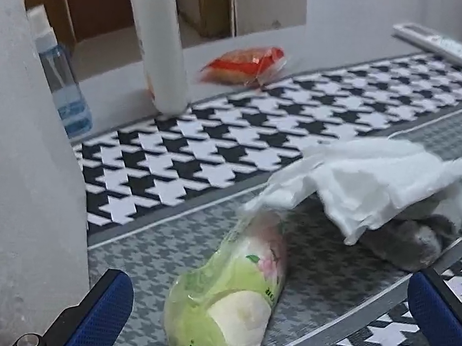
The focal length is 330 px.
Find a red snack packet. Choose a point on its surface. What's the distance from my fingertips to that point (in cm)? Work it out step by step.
Where the fingertips would meet: pixel (268, 260), depth ~ 13.1 cm
Red snack packet: pixel (241, 67), depth ~ 32.4 cm
Ahead = object depth - fingertip depth = 32.4 - 13.1 = 19.3 cm
Right of the fingertips ~ -2.8 cm
Down from the fingertips ~ -14.2 cm
Straight-line distance = sqrt(ahead**2 + right**2 + down**2) = sqrt(19.3**2 + (-2.8)**2 + (-14.2)**2) = 24.1 cm
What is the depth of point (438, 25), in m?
1.63
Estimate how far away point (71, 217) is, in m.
0.17
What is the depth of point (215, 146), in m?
0.26
